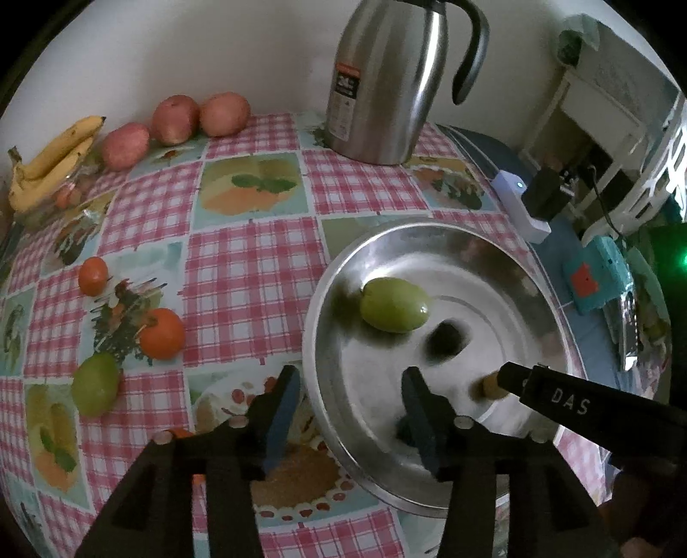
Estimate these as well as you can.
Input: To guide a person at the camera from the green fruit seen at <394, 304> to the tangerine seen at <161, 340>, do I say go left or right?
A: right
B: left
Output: B
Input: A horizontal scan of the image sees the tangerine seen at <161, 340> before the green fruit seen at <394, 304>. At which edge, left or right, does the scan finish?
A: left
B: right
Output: B
